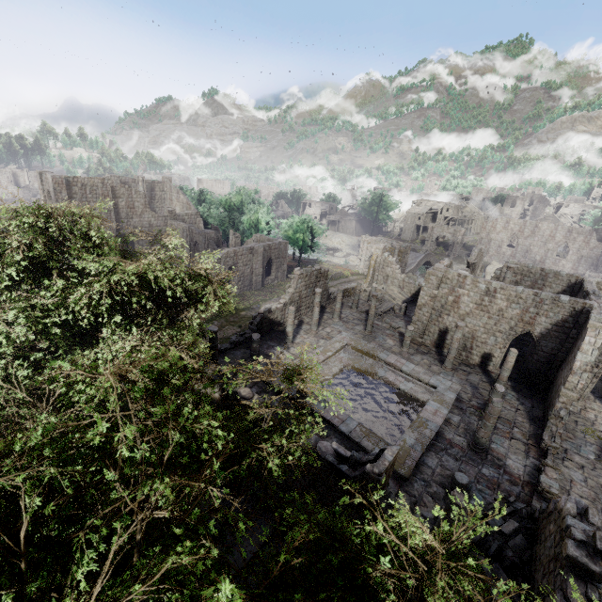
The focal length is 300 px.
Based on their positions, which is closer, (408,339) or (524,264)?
(408,339)

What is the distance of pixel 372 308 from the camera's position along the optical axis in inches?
1028

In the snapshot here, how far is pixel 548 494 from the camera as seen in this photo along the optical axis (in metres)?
13.7

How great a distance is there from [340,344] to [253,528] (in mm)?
14638

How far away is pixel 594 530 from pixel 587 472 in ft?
31.1

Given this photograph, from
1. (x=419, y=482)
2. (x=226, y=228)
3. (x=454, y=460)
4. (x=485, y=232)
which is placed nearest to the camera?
(x=419, y=482)

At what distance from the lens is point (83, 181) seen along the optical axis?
126ft

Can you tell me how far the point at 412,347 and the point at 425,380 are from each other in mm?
5031

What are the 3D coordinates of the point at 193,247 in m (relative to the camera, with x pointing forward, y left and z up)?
(46.62, 16.68, 8.23)

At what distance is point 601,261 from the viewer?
52625mm

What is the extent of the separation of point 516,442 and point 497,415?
384 centimetres

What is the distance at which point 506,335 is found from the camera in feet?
74.3

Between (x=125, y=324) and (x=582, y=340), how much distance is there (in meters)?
23.5

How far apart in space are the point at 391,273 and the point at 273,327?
1879 cm

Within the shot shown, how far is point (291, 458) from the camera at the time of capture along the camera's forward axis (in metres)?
5.98

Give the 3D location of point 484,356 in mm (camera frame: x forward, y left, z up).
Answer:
(23984, -14653, -4460)

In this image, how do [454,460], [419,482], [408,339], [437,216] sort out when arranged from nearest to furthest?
[419,482] < [454,460] < [408,339] < [437,216]

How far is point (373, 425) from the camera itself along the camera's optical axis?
1748 cm

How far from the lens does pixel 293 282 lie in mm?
26859

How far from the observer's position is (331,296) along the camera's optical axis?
107 ft

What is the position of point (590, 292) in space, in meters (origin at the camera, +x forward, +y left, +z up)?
(21.25, -20.42, 0.63)

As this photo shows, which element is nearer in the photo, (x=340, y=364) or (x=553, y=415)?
(x=553, y=415)

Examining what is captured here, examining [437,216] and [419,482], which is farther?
[437,216]
